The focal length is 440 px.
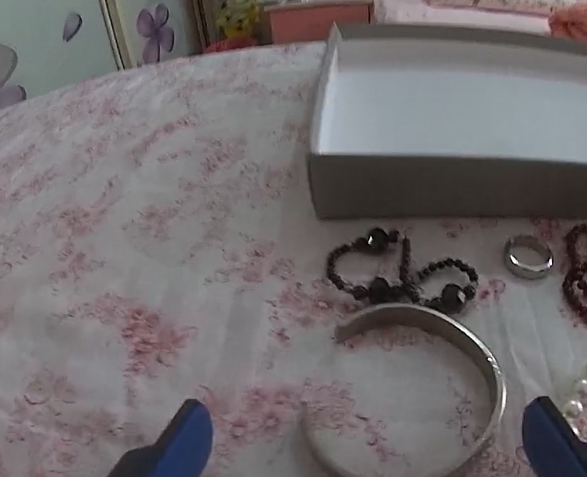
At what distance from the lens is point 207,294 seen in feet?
0.580

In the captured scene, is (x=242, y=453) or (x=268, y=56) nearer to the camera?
(x=242, y=453)

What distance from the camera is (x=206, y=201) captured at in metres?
0.224

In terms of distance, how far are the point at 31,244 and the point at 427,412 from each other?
0.750 ft

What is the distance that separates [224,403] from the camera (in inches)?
5.49

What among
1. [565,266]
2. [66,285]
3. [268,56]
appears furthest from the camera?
[268,56]

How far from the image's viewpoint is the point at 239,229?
0.204 m

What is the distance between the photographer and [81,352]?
0.164m

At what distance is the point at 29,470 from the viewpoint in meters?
0.127

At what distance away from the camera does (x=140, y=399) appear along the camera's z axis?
144 millimetres

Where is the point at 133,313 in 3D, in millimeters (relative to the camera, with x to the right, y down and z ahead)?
(-69, 29, 176)

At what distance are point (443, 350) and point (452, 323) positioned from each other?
0.010 meters

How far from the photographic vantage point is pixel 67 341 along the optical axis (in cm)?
16.9

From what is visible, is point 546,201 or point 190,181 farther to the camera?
point 190,181

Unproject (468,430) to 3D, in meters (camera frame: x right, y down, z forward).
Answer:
(0.053, 0.059, 0.119)

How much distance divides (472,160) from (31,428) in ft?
0.680

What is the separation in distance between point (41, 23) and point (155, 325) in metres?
1.238

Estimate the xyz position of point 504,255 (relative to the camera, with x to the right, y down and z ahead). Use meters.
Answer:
(0.088, 0.006, 0.169)

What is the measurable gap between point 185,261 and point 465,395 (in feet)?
0.425

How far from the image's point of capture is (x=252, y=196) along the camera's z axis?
0.221 metres

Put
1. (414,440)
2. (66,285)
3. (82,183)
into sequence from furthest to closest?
(82,183) > (66,285) > (414,440)

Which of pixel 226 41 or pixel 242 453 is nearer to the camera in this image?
pixel 242 453

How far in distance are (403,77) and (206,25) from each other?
2118 mm
